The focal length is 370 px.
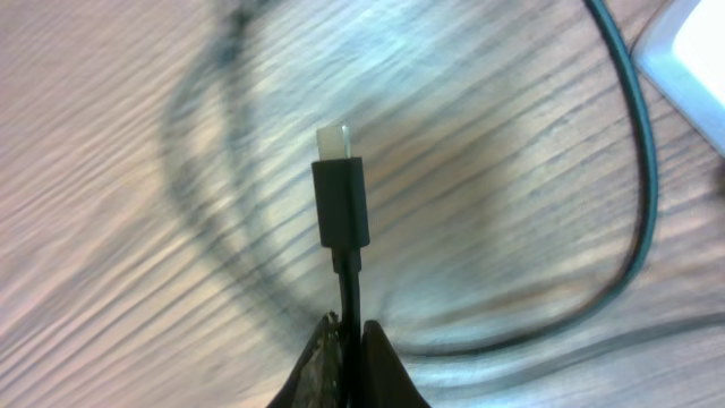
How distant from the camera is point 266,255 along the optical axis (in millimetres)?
169

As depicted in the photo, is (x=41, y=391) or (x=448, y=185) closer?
(x=448, y=185)

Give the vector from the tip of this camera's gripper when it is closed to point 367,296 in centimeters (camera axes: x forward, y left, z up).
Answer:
(7.3, -0.4, -0.8)

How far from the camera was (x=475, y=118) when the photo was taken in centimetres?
14.6

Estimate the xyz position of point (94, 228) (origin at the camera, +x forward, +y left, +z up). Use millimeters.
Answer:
(177, 129, -12)

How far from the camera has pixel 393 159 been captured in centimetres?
15.3

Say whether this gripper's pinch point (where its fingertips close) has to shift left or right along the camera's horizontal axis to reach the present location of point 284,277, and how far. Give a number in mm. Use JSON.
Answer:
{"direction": "left", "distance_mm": 34}

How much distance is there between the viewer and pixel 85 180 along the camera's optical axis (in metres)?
0.172

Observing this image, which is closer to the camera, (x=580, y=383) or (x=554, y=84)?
(x=554, y=84)

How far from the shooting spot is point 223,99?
6.14 inches

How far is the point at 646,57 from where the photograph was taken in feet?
0.420

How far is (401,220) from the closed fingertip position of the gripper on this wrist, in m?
0.072

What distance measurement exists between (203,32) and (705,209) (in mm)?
213

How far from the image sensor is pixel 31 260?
0.609 feet

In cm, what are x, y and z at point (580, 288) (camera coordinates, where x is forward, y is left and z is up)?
(15.6, -9.4, -3.7)

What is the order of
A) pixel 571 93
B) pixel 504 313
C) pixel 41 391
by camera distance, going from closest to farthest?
1. pixel 571 93
2. pixel 504 313
3. pixel 41 391

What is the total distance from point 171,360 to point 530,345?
17.7 centimetres

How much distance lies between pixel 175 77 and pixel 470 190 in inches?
5.29

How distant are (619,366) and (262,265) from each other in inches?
6.54

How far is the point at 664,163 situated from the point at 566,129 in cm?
4.0

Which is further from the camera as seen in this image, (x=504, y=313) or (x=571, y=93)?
(x=504, y=313)

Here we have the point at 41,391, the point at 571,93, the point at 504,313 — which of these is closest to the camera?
the point at 571,93

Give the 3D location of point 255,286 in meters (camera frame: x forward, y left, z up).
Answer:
(0.173, 0.049, -0.039)

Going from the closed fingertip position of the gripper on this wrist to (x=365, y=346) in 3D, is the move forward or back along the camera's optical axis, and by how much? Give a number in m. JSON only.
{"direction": "back", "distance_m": 0.018}

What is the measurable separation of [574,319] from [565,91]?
96 mm

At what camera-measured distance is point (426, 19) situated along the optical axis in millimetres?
140

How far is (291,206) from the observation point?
0.535 ft
